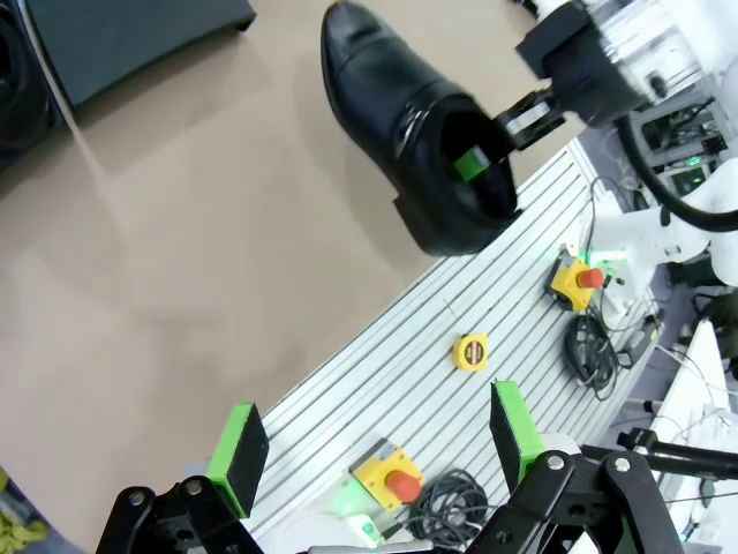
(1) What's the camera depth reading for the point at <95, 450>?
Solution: About 0.333 meters.
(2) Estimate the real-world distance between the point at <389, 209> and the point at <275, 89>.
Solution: About 0.195 meters.
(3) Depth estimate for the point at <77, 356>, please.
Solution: About 0.337 meters.
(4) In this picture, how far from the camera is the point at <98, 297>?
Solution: About 0.351 meters.
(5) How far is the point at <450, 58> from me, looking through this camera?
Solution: About 0.546 meters.
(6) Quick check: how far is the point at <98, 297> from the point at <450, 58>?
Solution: About 0.550 meters.
